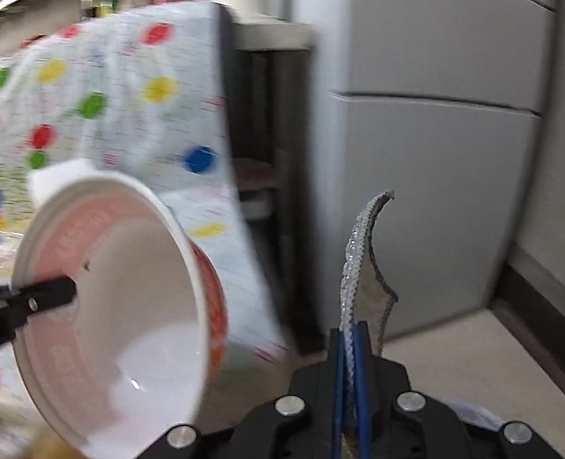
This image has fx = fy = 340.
For the log: distance between pixel column 295, row 110 and pixel column 59, row 343 (m)? Round it. Answer: 0.62
Give me the range from the camera to pixel column 170, row 166. Give it in m. Round it. Answer: 0.54
How far from the camera would you say pixel column 366, row 133 is (m)? Round it. Answer: 0.56
How far is pixel column 58, row 347 away from pixel column 366, row 133 (m)? Round it. Answer: 0.53
How far away from the viewer does pixel column 295, row 110 sit (m)? Round it. Answer: 0.69
Which of the two, pixel column 562, row 327 or pixel column 59, row 343, is further from the camera? Answer: pixel column 562, row 327
